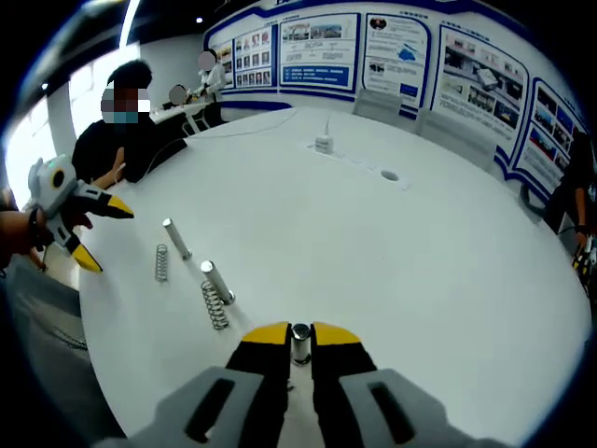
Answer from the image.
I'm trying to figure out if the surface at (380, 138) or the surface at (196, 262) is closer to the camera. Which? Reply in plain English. It's the surface at (196, 262).
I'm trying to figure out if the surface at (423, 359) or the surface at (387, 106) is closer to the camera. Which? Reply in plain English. It's the surface at (423, 359).
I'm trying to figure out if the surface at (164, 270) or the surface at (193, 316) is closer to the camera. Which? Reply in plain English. It's the surface at (193, 316).
